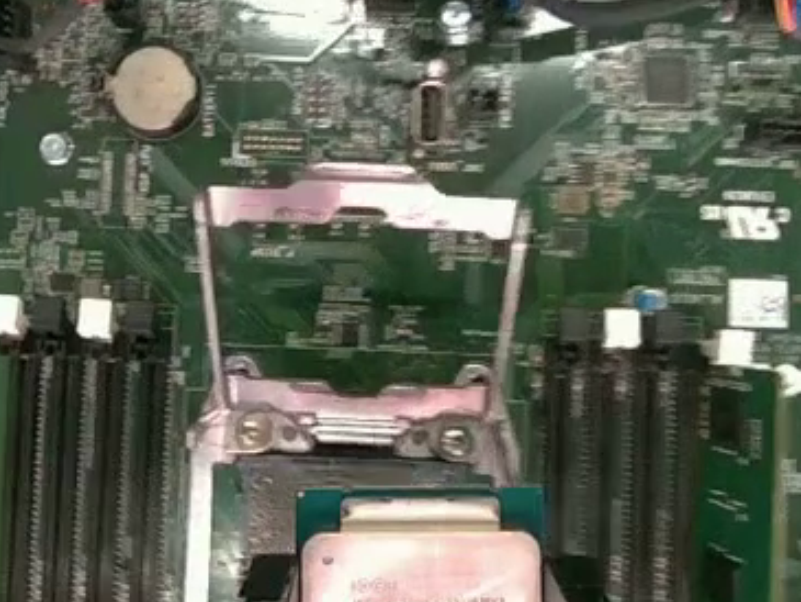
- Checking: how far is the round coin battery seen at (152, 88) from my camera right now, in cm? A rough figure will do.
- I'd say 20 cm.
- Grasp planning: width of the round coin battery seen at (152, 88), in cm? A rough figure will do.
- About 2 cm.
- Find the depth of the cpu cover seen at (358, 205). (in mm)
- It's roughly 206 mm from the lens.
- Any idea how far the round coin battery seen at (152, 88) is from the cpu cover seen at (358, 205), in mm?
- Straight line: 55 mm.
